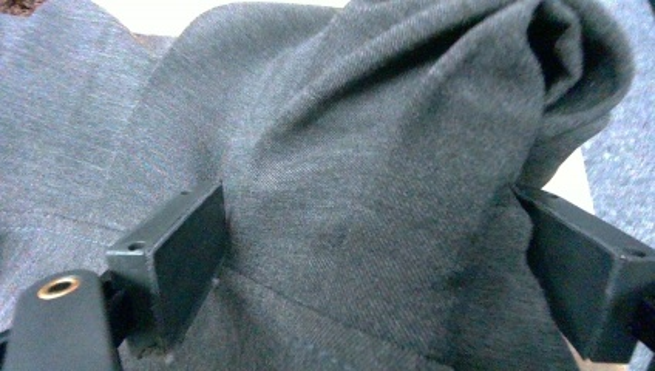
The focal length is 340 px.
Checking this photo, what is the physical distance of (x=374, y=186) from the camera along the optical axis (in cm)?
8.1

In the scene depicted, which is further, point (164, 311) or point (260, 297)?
point (260, 297)

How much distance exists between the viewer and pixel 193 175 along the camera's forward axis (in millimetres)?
115

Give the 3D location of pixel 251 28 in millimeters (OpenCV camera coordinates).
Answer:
(-29, -59, 126)

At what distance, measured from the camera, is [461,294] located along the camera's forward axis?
8.1cm

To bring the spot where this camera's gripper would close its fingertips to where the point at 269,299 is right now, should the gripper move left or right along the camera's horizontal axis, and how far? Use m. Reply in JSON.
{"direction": "left", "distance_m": 0.023}

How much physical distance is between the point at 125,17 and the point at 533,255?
27.2 cm

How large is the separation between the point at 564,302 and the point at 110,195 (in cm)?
13.9

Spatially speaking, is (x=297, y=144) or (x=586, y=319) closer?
(x=586, y=319)

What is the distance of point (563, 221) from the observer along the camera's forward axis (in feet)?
0.227

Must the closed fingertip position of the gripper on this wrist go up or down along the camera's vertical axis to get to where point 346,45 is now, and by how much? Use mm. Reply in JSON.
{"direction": "up", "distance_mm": 45}

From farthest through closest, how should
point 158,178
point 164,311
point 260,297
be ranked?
1. point 158,178
2. point 260,297
3. point 164,311

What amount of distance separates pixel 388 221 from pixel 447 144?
0.023 m

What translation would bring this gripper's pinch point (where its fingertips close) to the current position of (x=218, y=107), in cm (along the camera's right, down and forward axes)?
(-4.8, -3.5, 0.8)

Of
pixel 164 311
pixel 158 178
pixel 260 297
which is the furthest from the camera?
pixel 158 178

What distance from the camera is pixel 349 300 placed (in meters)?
0.082

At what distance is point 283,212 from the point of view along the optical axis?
0.294 ft

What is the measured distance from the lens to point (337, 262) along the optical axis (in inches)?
3.28

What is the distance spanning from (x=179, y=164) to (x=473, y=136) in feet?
0.308

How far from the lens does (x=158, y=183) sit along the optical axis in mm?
116

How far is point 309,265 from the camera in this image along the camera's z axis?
0.085m

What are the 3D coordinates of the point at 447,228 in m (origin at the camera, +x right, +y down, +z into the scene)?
(0.028, 0.010, 0.078)

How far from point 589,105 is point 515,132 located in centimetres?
2.4

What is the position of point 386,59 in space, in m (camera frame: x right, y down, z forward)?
(0.015, -0.032, 0.085)

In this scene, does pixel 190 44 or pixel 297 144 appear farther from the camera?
pixel 190 44

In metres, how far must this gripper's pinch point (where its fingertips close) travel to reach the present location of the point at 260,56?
0.065
